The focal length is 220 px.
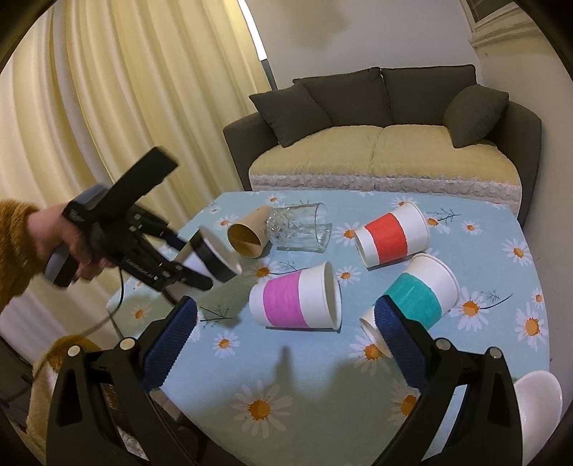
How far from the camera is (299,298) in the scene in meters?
0.205

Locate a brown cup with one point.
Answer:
(251,237)

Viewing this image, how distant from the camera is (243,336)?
0.257 meters

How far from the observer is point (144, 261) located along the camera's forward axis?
165 mm

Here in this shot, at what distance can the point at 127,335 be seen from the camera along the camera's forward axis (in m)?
0.298

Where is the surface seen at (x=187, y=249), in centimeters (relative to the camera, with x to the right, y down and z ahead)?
(-11.0, 1.3, 23.4)

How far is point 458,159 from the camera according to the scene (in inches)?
20.19

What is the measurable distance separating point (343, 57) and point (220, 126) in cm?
86.8

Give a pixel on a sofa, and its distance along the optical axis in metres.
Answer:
[387, 151], 0.693 metres

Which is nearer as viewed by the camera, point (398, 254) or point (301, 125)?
point (398, 254)

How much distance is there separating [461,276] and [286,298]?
9.13 inches

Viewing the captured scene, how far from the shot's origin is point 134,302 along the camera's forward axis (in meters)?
0.370

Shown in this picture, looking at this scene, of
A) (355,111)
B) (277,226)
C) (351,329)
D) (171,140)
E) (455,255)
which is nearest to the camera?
(351,329)

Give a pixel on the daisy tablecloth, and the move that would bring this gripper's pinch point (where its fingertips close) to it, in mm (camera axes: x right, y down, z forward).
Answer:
[304,394], offset (20, 120, 49)

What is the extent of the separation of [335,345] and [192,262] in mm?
182

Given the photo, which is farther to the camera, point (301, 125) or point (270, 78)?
point (270, 78)

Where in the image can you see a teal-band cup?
(415, 294)

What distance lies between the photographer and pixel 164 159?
16.0 cm

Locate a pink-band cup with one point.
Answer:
(297,301)

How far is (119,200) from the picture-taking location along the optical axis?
0.151 m

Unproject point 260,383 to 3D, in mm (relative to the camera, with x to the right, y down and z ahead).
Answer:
(-26, 158, 200)

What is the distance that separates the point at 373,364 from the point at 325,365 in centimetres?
5.1

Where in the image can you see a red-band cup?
[390,238]
